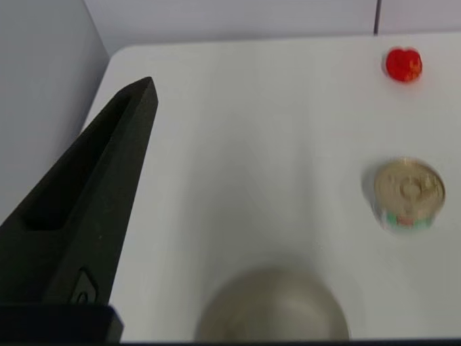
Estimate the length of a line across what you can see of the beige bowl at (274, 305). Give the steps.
Real size ~ 11.2 cm
Edges: (208, 305), (338, 304)
Size in pixels = sqrt((338 - 208)**2 + (305 - 304)**2) = 130 px
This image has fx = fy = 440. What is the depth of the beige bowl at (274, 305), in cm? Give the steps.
Distance from the camera = focal length * real size / size in pixels = 440 * 11.2 / 130 = 37.9 cm
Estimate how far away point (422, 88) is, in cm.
54.5
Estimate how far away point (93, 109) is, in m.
0.55
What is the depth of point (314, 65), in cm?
58.3
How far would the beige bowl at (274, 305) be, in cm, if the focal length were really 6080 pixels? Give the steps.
Distance from the camera = focal length * real size / size in pixels = 6080 * 11.2 / 130 = 523.8 cm
